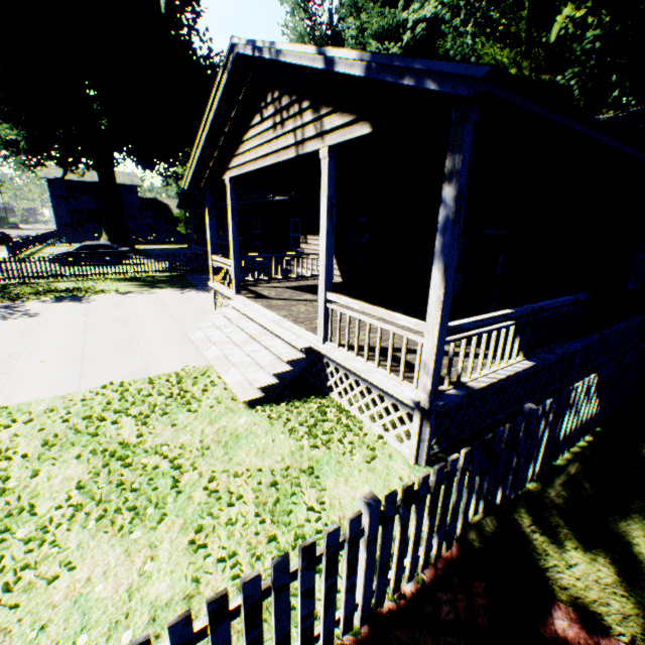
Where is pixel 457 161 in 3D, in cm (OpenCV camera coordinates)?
(144, -172, 345)

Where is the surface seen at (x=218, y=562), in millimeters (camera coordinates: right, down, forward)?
(-1045, 2408, 3230)

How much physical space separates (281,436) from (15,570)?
3108 mm

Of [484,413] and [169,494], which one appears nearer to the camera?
[169,494]

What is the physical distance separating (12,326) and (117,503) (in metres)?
9.70

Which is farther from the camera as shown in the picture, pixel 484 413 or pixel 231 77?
pixel 231 77

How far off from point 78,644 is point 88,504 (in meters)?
1.61

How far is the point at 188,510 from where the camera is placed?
150 inches

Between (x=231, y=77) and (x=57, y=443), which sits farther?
(x=231, y=77)

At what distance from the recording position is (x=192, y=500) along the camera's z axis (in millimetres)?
3949

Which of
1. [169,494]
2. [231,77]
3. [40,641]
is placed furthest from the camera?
[231,77]

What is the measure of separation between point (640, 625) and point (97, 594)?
15.1 ft

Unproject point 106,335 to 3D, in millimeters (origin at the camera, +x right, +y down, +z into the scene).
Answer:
(-6357, 370, 9484)

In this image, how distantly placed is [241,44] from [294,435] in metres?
7.28

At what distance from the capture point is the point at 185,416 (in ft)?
18.5

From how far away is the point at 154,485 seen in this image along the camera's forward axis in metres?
4.16

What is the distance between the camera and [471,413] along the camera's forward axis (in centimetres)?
520

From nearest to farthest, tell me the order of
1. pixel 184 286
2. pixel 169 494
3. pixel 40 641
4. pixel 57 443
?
pixel 40 641
pixel 169 494
pixel 57 443
pixel 184 286

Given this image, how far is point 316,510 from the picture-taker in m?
3.79

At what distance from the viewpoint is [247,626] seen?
1959mm

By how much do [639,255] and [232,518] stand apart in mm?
10156

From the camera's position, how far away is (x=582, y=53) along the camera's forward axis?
39.7 ft

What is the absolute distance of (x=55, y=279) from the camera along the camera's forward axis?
57.5 ft
